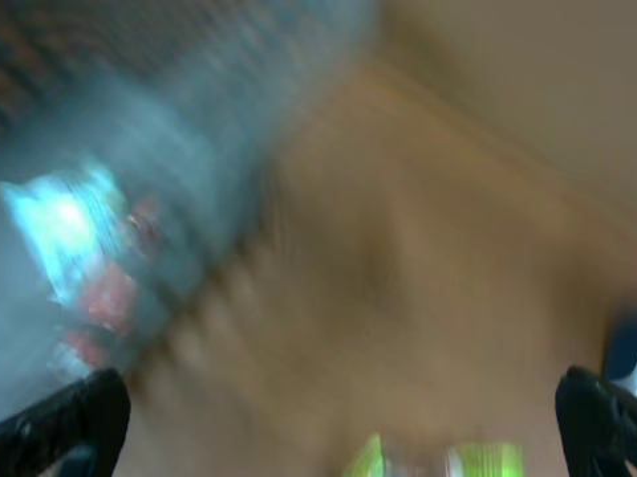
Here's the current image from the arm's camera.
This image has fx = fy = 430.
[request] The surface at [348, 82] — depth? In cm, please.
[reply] 53.3 cm
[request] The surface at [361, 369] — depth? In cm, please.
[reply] 41.9 cm
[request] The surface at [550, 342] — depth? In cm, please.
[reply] 45.5 cm
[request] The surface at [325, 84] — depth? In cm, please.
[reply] 52.9 cm
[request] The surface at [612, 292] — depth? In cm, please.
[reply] 48.7 cm
